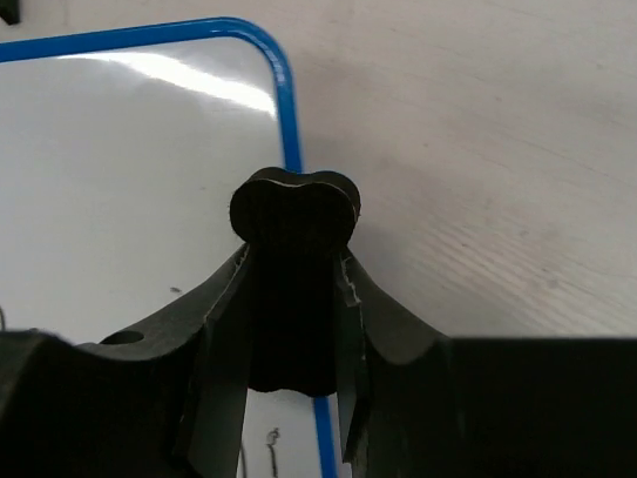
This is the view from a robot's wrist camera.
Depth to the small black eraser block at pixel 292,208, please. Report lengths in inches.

about 5.6 in

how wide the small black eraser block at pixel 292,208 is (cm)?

about 2.6 cm

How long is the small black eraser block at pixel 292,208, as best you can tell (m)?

about 0.040 m

